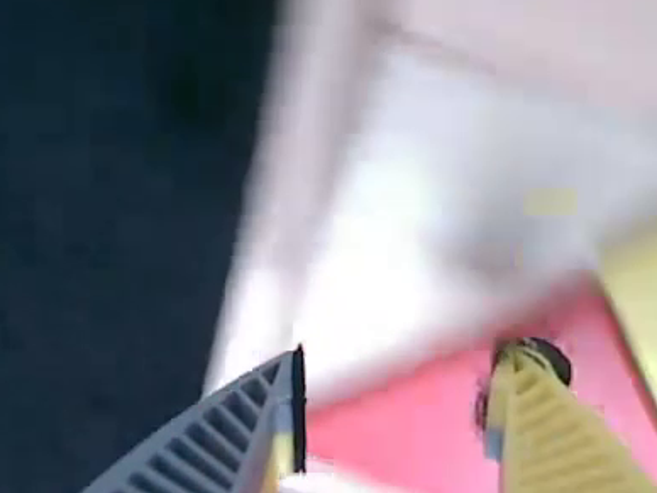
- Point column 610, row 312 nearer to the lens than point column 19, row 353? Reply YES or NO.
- YES
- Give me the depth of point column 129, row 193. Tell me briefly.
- 14.1 centimetres or so.
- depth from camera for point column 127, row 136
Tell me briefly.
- Depth: 13.8 centimetres.
